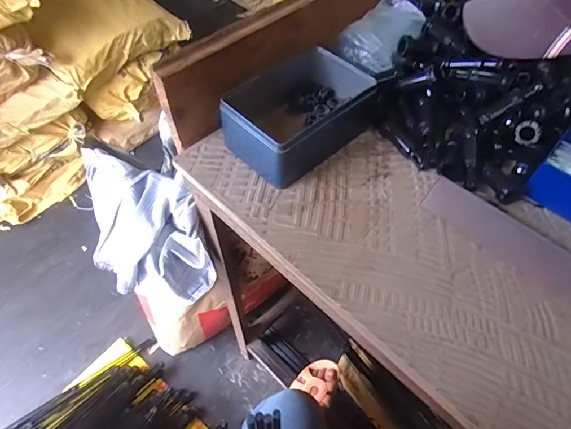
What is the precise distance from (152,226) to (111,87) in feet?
2.878

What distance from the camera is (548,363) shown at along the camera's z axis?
312 millimetres

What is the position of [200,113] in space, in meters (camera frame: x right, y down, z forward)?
(-0.092, -0.109, 0.425)

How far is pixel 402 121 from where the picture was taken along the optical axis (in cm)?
44.8

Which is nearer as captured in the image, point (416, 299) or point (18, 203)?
point (416, 299)

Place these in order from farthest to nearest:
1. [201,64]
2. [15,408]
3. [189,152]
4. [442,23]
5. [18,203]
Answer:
[18,203], [15,408], [442,23], [189,152], [201,64]

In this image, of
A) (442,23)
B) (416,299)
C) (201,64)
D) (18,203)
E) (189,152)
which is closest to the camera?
(416,299)

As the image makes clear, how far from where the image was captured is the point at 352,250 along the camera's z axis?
0.364m

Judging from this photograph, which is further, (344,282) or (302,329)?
(302,329)

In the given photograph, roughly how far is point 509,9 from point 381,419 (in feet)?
3.016

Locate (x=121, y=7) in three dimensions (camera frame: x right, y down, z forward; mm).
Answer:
(-520, -656, 1241)

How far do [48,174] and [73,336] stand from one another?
53.6 centimetres

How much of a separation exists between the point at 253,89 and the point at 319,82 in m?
0.083

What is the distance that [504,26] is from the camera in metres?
0.436

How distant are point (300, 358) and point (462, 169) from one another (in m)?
0.823

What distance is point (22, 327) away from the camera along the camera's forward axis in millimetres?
1091

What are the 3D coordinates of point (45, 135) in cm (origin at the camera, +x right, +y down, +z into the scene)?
(-72.0, -23.8, 117.4)

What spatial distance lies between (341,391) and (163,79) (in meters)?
0.929

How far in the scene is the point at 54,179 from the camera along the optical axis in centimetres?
130.3

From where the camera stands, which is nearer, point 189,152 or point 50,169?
point 189,152

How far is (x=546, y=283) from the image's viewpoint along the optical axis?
13.77 inches

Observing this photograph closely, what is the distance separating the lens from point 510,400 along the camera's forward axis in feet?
0.965

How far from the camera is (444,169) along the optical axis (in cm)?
40.7
